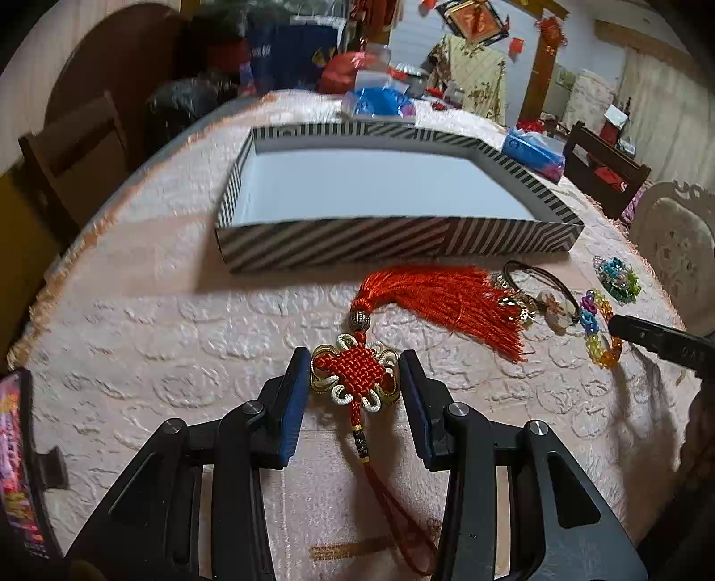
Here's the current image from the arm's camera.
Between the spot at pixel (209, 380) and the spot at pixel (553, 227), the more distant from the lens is the spot at pixel (553, 227).
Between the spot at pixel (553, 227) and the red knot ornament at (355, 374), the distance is 211 millimeters.
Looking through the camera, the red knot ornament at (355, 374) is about 119 millimeters away.
